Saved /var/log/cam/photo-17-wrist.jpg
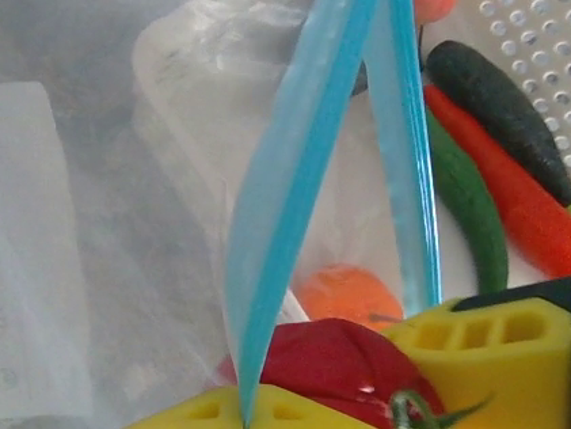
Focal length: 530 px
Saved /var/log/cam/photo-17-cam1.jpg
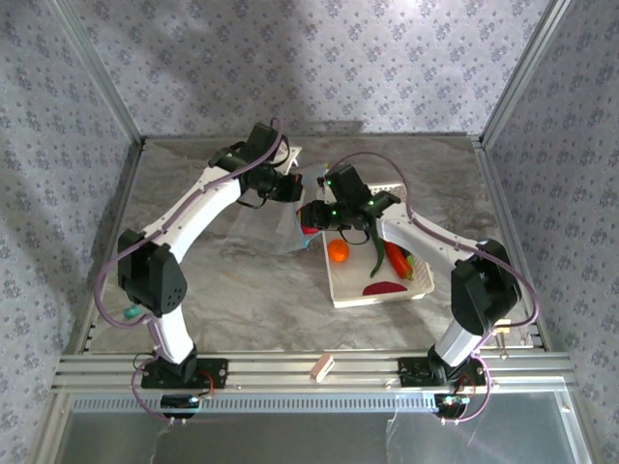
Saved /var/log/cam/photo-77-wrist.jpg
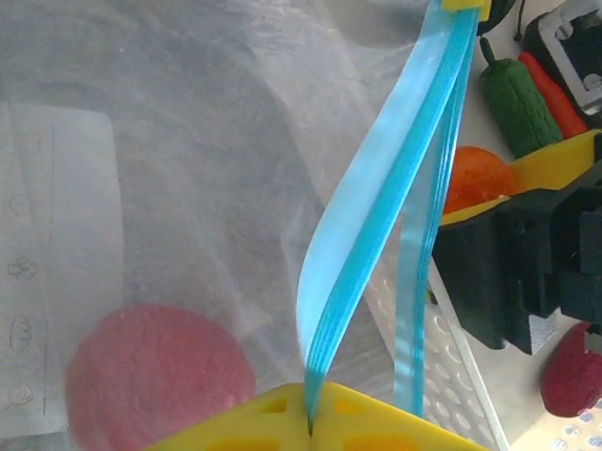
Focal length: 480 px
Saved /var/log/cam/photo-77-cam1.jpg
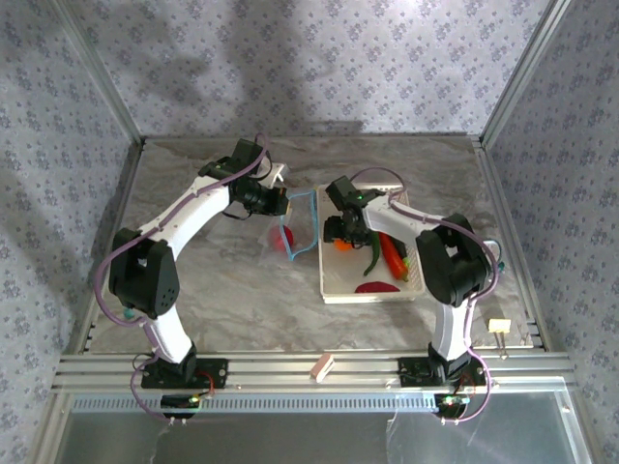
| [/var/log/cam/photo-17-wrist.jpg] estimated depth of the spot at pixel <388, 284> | 0.333 m |
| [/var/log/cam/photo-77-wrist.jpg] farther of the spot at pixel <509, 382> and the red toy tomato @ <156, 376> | the spot at pixel <509, 382> |
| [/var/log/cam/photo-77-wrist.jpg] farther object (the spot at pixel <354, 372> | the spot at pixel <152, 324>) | the spot at pixel <354, 372> |
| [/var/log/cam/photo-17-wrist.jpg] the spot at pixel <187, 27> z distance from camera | 0.209 m |
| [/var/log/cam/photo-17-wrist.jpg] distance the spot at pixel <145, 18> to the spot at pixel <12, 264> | 0.148 m |
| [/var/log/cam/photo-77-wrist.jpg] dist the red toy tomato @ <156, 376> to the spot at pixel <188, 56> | 0.152 m |
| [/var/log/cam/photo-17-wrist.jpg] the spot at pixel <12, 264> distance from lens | 0.248 m |
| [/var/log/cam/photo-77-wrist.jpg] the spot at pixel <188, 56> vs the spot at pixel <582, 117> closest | the spot at pixel <188, 56> |
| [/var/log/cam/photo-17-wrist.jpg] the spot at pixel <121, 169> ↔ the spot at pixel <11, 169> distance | 0.054 m |
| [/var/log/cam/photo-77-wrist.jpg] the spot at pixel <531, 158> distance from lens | 0.250 m |
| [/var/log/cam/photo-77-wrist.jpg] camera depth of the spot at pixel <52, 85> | 0.202 m |
